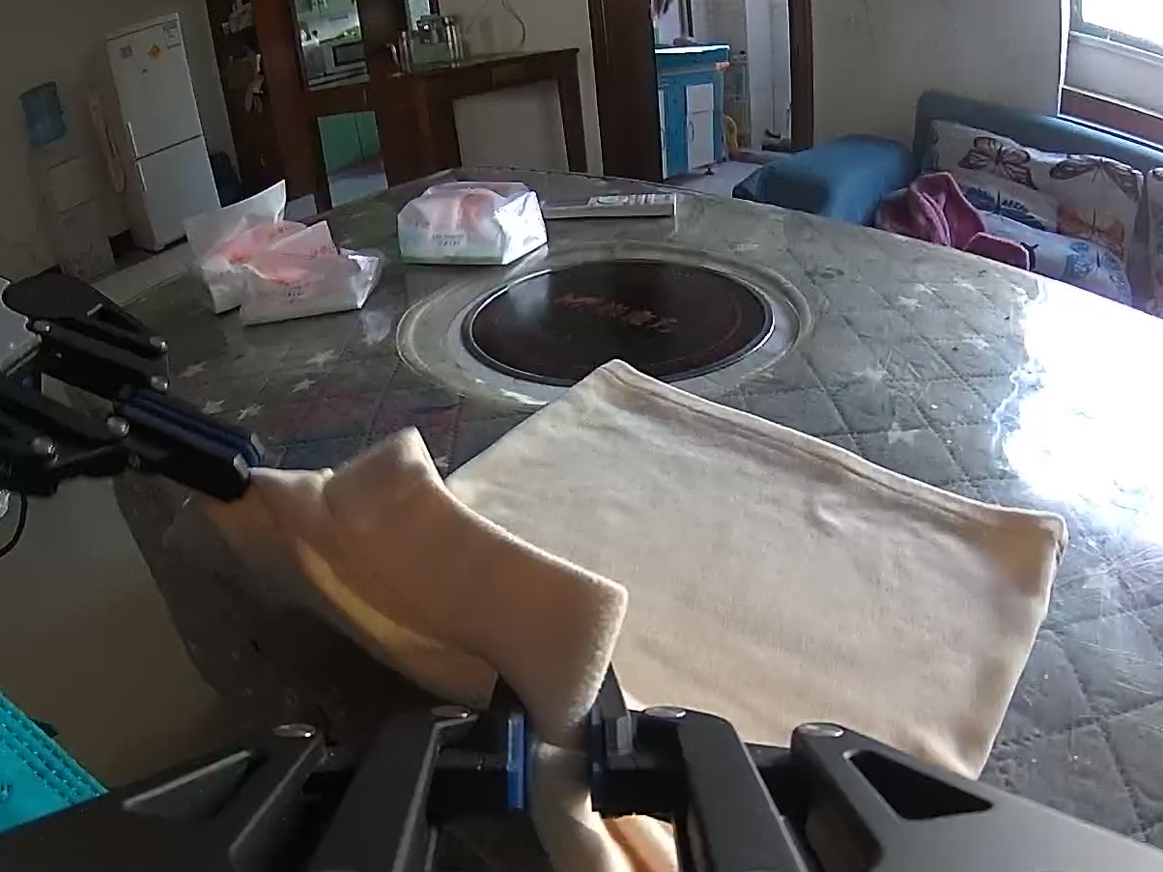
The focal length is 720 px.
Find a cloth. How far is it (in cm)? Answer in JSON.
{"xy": [931, 209], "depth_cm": 133.9}
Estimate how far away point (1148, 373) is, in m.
0.408
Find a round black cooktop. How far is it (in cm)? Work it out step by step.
Position in the image: (551, 326)
Edge pixels: (462, 328), (771, 314)
Apparent size = √((771 - 462)² + (328 - 314)²) = 309 px
Physical size ≈ 23.8 cm
Distance from the camera = focal length × physical size / apparent size = 720 × 23.8 / 309 = 55.5 cm
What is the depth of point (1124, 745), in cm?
20.5
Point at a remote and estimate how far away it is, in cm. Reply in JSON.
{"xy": [604, 205], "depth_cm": 72.8}
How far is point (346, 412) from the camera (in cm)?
45.2
